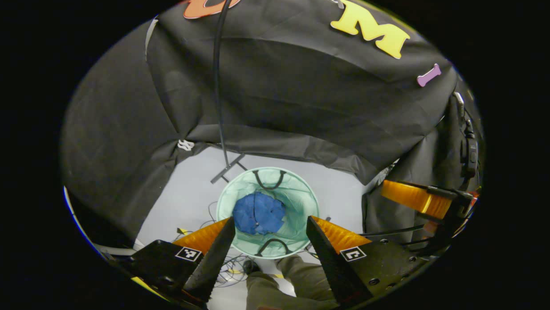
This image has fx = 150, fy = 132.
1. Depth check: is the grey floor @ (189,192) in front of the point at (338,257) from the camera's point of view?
No.
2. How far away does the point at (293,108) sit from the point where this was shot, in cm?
It's roughly 64.8 centimetres from the lens.
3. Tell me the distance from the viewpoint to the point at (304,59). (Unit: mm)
It's roughly 410 millimetres from the lens.
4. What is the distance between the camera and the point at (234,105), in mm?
658 millimetres or so.
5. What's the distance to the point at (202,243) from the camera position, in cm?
I'd say 8.2 centimetres.
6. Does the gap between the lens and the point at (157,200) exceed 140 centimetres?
No.
